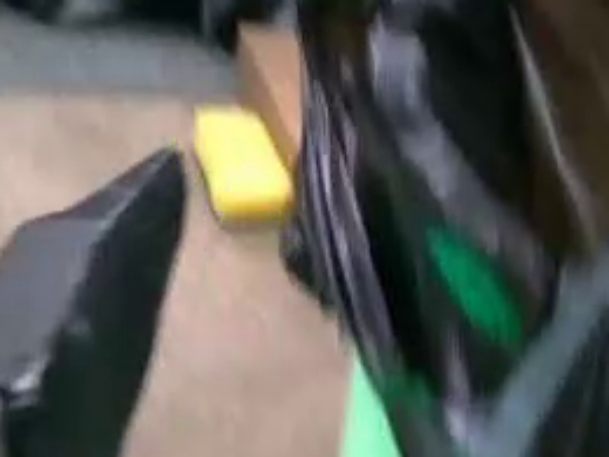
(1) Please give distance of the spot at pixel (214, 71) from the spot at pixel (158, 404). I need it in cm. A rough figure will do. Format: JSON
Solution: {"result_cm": 41}
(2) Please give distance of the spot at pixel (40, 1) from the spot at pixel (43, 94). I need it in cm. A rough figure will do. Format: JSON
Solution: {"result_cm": 13}
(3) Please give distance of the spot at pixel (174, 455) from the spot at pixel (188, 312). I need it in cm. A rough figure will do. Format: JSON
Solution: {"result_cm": 11}
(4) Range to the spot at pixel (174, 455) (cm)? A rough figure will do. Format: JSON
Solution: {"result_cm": 51}
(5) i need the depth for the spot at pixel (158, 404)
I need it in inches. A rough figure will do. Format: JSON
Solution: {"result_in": 21}
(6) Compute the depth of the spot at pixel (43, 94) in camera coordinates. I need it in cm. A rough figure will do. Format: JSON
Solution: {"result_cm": 77}
